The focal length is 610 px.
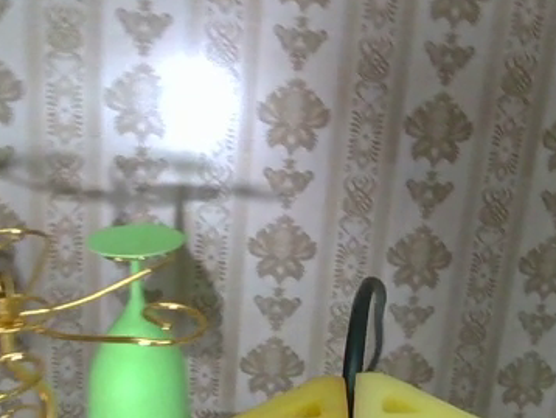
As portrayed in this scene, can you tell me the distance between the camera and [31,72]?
568 mm

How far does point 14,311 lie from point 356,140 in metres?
0.33

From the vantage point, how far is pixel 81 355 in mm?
653

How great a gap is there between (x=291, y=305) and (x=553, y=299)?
281 millimetres

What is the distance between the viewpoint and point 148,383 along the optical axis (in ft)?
1.62

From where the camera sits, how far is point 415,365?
65.1 centimetres

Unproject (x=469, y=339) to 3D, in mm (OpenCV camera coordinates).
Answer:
(207, 141, 641)

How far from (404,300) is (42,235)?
0.37 metres

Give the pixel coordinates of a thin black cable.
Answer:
[362, 317]

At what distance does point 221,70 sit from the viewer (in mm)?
564

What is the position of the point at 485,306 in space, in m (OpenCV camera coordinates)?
(0.221, 0.104, 0.629)

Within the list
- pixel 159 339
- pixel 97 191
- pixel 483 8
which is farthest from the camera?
pixel 97 191

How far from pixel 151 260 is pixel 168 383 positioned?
0.15 meters

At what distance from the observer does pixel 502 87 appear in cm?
56.2

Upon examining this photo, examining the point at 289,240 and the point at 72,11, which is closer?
the point at 72,11

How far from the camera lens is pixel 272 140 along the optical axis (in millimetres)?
583

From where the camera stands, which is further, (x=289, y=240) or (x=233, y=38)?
(x=289, y=240)

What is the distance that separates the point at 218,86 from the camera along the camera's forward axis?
569 mm
